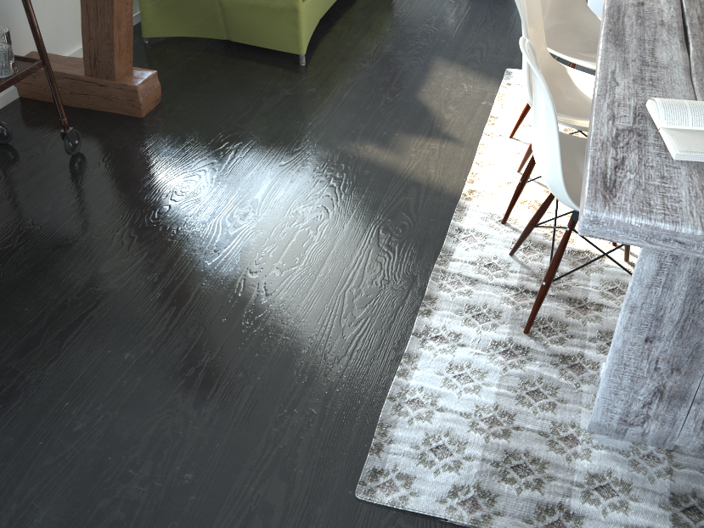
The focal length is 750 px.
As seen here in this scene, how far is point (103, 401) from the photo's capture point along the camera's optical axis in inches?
78.1

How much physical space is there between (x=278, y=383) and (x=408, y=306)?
1.61 ft

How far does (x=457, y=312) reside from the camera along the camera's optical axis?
228cm

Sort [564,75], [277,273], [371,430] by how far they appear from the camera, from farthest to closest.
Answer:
[564,75] > [277,273] > [371,430]

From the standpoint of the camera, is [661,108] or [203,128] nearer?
[661,108]

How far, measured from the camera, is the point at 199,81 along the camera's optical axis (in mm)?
3585

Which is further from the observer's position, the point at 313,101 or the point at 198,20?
the point at 198,20

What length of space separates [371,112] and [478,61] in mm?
848

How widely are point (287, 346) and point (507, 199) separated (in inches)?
43.5

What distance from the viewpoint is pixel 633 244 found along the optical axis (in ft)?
4.38

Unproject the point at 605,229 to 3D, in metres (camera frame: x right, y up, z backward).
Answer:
(0.45, 0.06, -1.33)

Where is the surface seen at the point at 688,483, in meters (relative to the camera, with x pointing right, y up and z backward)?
(0.81, -0.53, -1.79)

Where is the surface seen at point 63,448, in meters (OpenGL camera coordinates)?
(-0.70, -0.45, -1.86)

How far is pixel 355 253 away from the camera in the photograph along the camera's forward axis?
2.52m

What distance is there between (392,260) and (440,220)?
0.30 metres

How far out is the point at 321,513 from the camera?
1.73m

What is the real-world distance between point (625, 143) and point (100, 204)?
6.21 feet

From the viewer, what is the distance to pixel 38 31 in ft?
8.75

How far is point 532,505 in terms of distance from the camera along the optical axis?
1735 millimetres

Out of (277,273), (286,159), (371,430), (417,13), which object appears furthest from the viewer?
(417,13)

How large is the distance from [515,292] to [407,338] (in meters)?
0.41

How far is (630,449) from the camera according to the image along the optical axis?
6.14 feet

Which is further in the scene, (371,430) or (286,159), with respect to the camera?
(286,159)
